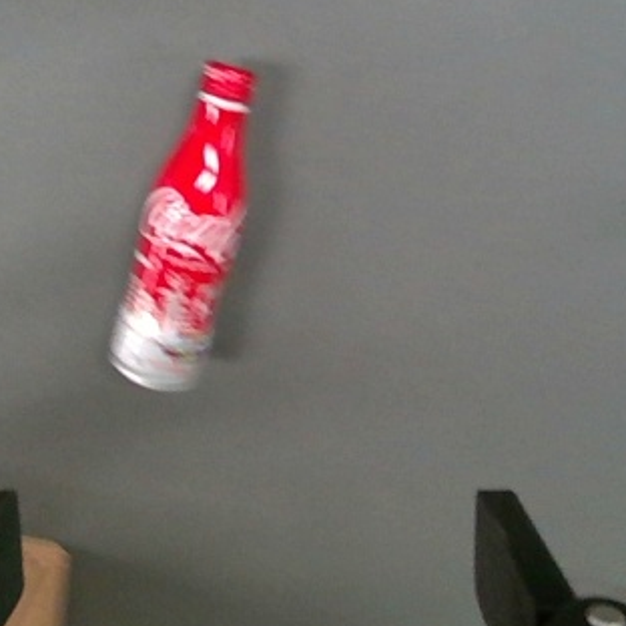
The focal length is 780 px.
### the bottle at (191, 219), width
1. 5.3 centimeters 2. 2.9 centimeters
1. 5.3 centimeters

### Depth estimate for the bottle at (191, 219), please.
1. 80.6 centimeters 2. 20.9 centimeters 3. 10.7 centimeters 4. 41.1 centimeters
4. 41.1 centimeters

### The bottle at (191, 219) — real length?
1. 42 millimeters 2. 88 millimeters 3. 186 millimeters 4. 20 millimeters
3. 186 millimeters

